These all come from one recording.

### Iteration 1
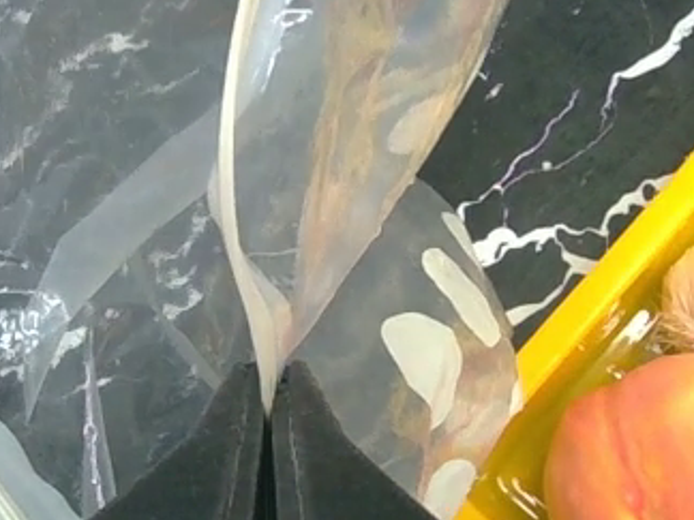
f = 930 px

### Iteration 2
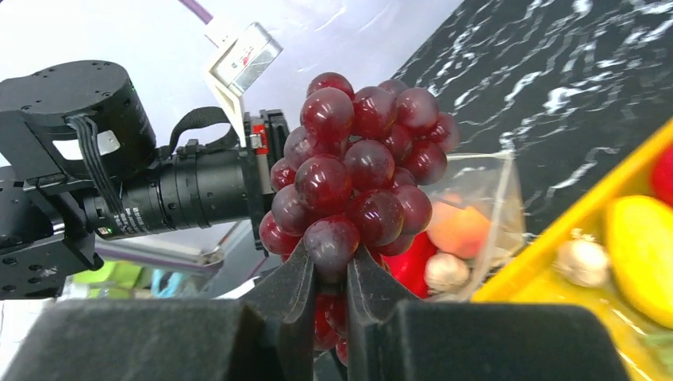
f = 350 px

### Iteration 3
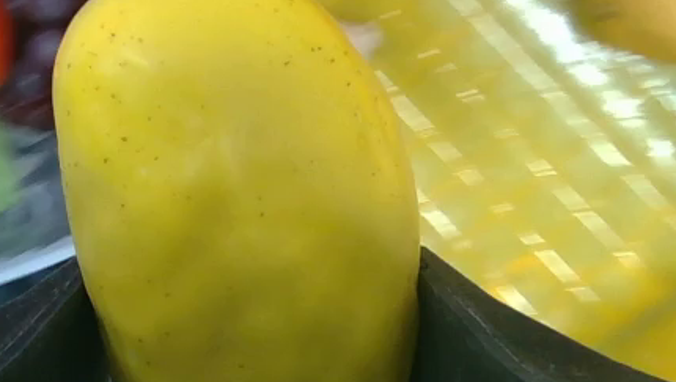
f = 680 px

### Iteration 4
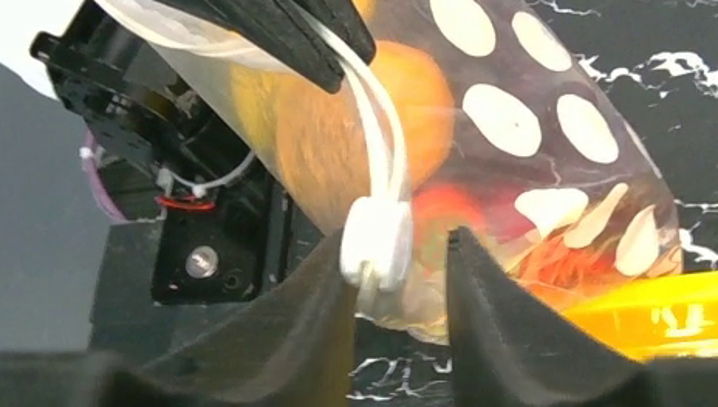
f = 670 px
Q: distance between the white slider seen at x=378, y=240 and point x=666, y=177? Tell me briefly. About 274 mm, straight-line.
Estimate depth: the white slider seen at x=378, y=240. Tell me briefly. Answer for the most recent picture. I'd estimate 123 mm.
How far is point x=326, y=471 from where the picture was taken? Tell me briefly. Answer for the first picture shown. The camera is 97 mm from point x=326, y=471.
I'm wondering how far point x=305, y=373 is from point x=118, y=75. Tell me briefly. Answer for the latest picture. They're about 266 mm apart.
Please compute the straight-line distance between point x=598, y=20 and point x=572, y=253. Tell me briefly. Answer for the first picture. ~93 mm
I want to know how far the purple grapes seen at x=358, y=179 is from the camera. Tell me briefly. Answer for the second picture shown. It's roughly 131 mm from the lens.
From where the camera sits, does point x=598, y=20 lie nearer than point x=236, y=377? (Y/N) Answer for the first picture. N.
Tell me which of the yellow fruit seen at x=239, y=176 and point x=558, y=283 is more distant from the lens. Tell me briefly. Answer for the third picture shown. That's point x=558, y=283.
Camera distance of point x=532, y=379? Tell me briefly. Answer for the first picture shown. The camera is 287 mm from point x=532, y=379.
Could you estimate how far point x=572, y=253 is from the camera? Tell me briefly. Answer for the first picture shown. It's roughly 353 mm from the lens.
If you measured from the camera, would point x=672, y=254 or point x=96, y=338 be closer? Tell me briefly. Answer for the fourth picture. Point x=672, y=254 is closer to the camera.
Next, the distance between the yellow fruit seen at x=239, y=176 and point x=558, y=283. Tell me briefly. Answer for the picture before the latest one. About 279 mm, straight-line.
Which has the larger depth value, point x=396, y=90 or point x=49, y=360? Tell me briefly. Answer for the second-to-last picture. Point x=396, y=90, by depth.
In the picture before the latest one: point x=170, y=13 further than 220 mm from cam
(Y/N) N.
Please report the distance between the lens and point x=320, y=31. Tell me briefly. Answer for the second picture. About 560 mm from the camera.
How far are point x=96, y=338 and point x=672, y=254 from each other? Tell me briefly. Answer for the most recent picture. Somewhere around 330 mm.
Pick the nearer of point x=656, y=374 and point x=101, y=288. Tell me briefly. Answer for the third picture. The closer one is point x=101, y=288.
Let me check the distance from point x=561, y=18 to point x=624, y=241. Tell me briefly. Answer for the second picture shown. 330 mm
